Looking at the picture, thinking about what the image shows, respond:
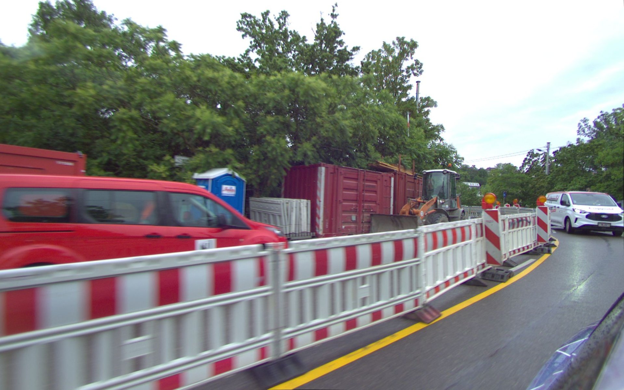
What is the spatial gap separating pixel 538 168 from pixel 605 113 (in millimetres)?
9519

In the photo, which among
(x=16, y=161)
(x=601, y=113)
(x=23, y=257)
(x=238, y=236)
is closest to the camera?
(x=23, y=257)

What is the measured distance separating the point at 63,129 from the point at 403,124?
1422cm

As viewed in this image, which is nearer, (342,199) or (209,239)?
(209,239)

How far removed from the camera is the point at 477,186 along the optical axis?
232 feet

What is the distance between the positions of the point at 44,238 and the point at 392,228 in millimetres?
9953

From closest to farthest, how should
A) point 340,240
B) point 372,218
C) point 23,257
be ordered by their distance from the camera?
point 23,257 → point 340,240 → point 372,218

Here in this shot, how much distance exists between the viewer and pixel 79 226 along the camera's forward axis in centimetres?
423

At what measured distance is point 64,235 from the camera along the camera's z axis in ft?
13.5

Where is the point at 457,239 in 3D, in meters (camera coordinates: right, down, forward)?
(2.38, 0.73, 5.16)

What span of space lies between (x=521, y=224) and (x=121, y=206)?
8.77m

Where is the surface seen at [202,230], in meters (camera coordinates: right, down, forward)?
(-1.68, 0.61, 5.17)

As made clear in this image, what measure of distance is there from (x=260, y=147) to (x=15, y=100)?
28.2 feet

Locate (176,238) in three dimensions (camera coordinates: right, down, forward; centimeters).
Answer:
(-200, 69, 491)

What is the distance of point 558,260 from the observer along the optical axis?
25.7 ft

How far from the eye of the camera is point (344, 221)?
36.4 ft

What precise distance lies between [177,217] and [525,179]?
46489mm

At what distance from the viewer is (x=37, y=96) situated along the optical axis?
9.64m

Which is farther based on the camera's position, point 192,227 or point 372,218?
point 372,218

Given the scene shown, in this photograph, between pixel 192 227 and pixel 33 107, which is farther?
pixel 33 107

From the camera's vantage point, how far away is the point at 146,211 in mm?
4738

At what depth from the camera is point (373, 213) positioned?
1184 cm

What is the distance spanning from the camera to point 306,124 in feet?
38.5
